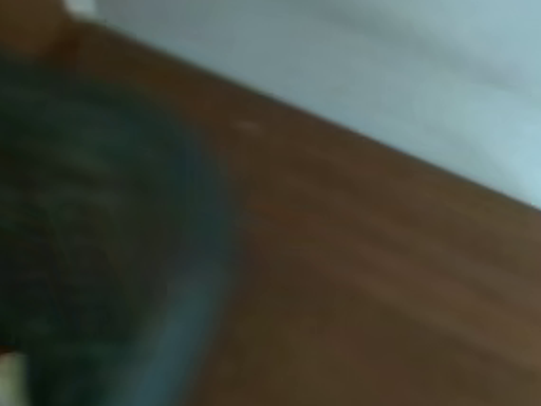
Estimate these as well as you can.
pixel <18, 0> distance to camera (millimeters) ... 559
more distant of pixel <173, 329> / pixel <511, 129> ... pixel <511, 129>
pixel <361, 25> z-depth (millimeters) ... 505
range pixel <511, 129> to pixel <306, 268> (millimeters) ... 211
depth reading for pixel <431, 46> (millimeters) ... 489
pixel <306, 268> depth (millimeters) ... 531
